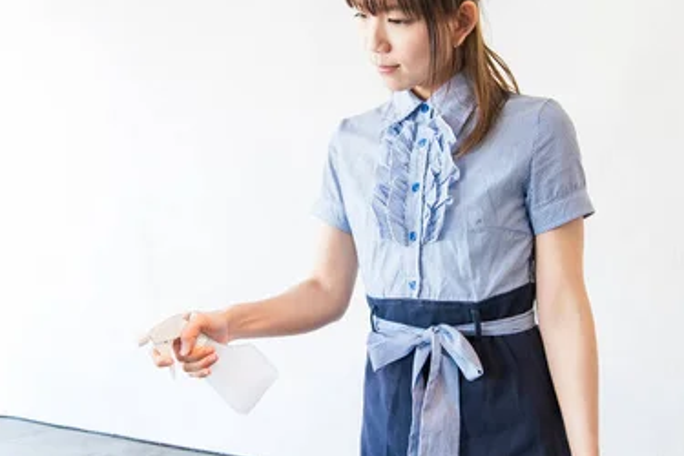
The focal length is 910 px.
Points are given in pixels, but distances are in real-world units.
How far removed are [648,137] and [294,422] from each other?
3.93 feet

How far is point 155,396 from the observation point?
2.78 meters

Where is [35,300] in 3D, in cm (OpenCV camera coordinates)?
(-100, 24, 302)

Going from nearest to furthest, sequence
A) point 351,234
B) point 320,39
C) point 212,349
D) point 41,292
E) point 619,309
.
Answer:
point 212,349, point 351,234, point 619,309, point 320,39, point 41,292

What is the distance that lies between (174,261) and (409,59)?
5.34ft

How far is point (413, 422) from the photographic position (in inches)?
47.8

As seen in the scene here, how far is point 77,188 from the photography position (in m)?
2.89

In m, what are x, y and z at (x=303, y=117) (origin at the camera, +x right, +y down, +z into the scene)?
(-0.10, -0.30, 2.43)

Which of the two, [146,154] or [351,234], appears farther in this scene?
[146,154]

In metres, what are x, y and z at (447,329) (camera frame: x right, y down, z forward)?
(0.14, 0.13, 1.18)

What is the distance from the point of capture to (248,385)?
1.11 m

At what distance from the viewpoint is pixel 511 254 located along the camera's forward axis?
119cm

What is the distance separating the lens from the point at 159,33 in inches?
106

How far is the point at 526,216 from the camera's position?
1211 mm

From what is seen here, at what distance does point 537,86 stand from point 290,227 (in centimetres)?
77

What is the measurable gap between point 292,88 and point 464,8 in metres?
1.28

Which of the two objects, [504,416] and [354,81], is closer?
[504,416]

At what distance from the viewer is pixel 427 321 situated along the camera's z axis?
1.21m

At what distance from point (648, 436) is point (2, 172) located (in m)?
2.20

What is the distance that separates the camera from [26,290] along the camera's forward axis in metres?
3.04

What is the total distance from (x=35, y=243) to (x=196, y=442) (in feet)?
2.86

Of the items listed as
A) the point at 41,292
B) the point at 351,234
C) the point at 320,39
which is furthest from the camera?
the point at 41,292

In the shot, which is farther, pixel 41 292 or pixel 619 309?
pixel 41 292
